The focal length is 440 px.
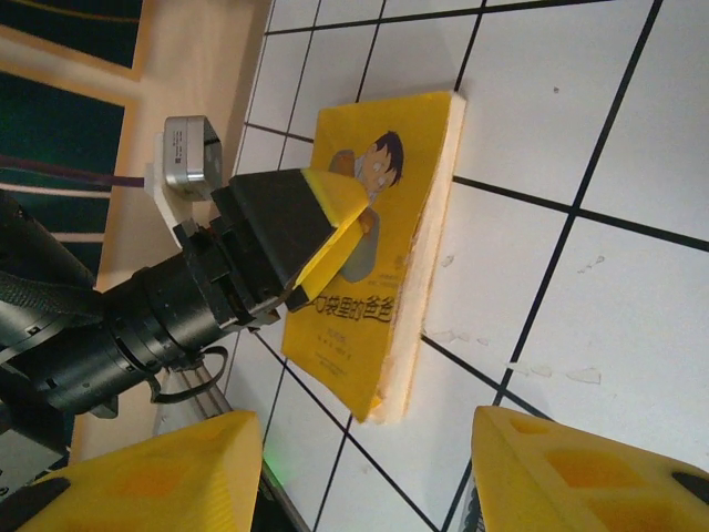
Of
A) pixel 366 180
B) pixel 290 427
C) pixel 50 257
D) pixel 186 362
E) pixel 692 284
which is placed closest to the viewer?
pixel 692 284

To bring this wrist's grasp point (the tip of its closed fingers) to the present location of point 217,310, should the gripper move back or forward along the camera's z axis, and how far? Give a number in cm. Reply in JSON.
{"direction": "forward", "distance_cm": 12.6}

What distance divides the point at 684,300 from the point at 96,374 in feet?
0.92

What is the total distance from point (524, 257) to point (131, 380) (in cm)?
22.6

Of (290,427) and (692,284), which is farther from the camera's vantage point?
(290,427)

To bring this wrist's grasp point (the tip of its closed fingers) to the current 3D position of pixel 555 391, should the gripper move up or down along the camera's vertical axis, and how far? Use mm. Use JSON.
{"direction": "down", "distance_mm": 25}

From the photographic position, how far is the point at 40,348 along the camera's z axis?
0.740 feet

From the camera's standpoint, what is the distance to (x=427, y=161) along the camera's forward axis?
26.8 centimetres

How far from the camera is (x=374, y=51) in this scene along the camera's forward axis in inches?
13.28

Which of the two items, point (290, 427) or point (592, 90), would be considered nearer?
point (592, 90)

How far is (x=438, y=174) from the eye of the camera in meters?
0.26

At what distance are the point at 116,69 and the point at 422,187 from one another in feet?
1.39

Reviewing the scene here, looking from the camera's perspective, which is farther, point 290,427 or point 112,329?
point 290,427

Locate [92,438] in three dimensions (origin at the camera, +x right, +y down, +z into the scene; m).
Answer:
(-0.378, 0.242, 0.625)

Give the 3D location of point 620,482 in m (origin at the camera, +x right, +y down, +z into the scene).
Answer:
(0.039, 0.031, 0.063)

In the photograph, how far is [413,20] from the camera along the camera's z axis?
30.8cm

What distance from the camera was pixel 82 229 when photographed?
0.53m

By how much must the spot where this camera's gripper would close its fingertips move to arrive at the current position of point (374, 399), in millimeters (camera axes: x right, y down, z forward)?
(11, 49, 192)

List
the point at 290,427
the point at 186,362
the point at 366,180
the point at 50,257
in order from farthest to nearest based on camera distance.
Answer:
1. the point at 290,427
2. the point at 366,180
3. the point at 186,362
4. the point at 50,257

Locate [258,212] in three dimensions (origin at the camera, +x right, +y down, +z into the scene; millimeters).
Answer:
(-47, -29, 214)

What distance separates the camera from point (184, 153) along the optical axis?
0.25m

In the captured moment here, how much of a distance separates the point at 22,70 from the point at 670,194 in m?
0.57

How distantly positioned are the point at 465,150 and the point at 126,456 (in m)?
0.24

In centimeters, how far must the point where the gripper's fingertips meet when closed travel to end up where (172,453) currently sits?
3.9

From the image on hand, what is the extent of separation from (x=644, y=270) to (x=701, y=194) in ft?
0.12

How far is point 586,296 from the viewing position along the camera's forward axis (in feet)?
0.67

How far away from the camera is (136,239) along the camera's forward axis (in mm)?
568
